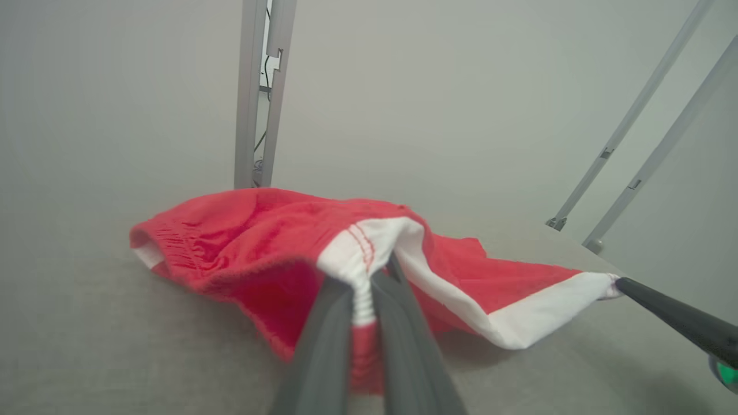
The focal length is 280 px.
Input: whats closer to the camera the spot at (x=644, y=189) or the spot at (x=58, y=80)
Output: spot at (x=58, y=80)
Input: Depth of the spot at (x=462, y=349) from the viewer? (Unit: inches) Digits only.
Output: 8.1
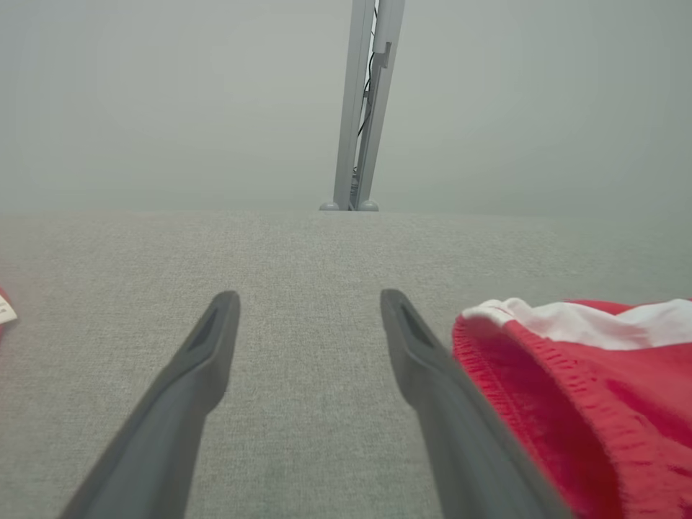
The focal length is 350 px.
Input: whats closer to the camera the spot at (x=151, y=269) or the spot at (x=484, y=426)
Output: spot at (x=484, y=426)
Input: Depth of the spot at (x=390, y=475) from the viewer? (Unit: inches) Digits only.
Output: 6.2
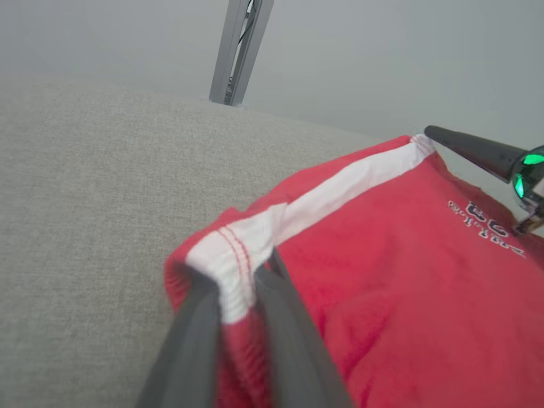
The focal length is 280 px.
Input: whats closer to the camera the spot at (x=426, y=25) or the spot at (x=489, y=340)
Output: spot at (x=489, y=340)
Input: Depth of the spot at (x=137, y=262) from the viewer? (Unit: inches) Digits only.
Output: 4.6
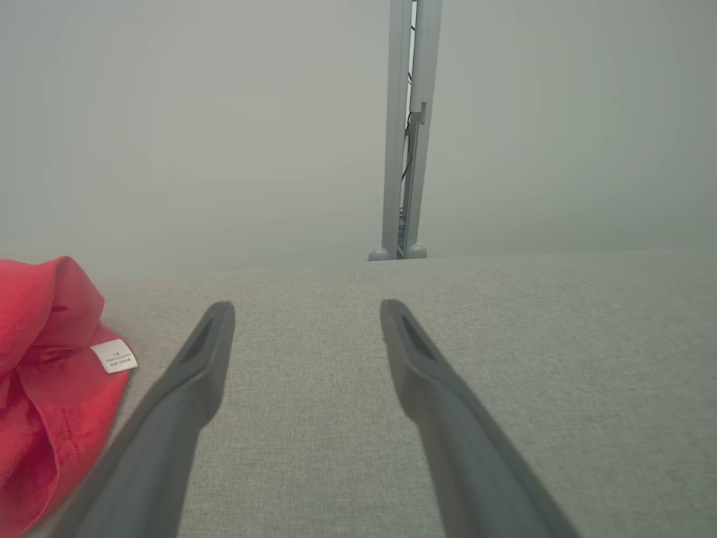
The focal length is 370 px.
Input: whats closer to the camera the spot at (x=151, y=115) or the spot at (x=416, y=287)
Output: spot at (x=416, y=287)
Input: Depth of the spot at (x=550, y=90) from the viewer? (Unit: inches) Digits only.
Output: 25.0
